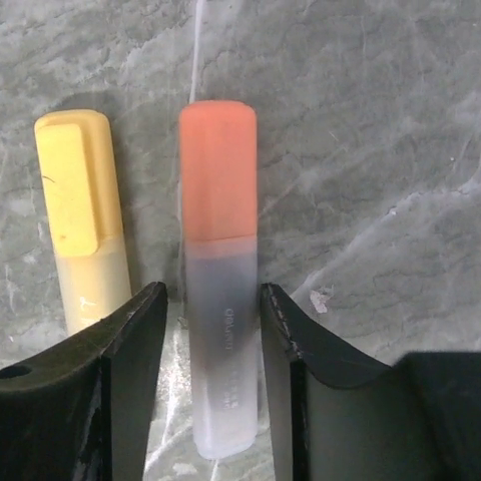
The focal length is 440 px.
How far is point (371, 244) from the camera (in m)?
0.148
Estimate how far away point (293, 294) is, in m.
0.153
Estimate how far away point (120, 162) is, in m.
0.148
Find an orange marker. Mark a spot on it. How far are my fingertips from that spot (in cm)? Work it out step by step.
Where the fingertips would meet: at (213, 293), depth ≈ 14.9 cm
Orange marker: at (217, 122), depth ≈ 12.4 cm
Ahead = object depth - fingertip depth = 12.4 - 14.9 = -2.5 cm
Right of the fingertips ≈ 0.2 cm
Down from the fingertips ≈ -5.2 cm
Total distance = √(ahead² + right² + down²) = √((-2.5)² + 0.2² + (-5.2)²) = 5.8 cm
